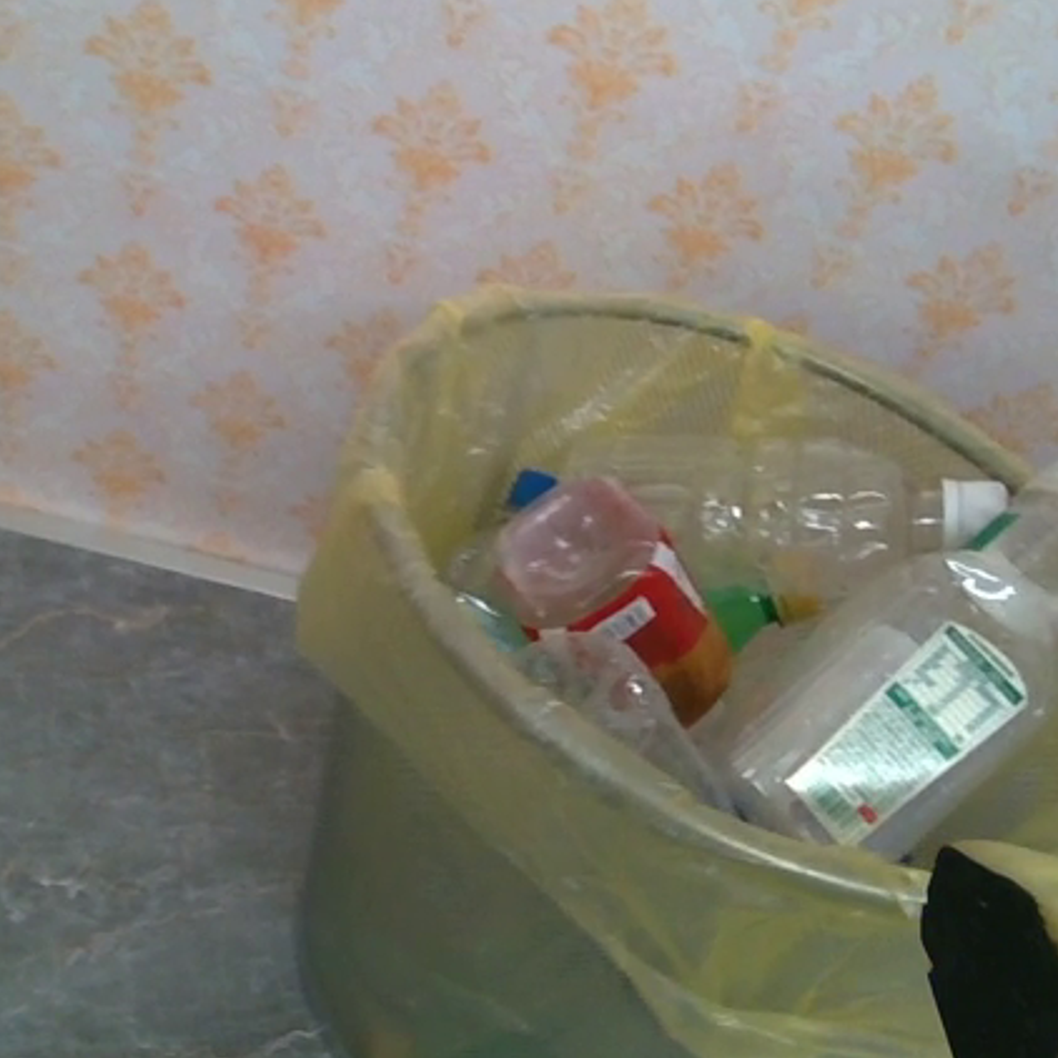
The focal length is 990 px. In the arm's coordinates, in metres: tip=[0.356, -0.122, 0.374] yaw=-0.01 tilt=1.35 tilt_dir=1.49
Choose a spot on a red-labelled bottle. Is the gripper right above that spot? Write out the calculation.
Red-labelled bottle: pixel (618, 595)
Spot straight below the gripper: below the picture
Error right in the picture ≈ 0.094 m
Error up in the picture ≈ 0.188 m
Picture right, in the arm's axes = (cos(yaw), sin(yaw)) = (cos(-0.01), sin(-0.01)) = (1.000, -0.010)
Picture up, in the arm's axes = (-sin(yaw), cos(yaw)) = (0.010, 1.000)
Move = error right × picture right + error up × picture up = 0.094 × (1.000, -0.010) + 0.188 × (0.010, 1.000) = (0.096, 0.187) m
New position = tip + move = (0.356, -0.122) + (0.096, 0.187) = (0.452, 0.065) m
Length of the move = √(0.096² + 0.187²) = 0.210 m
Lined up (within 0.02 m)? 0.210 ≥ 0.02, so no
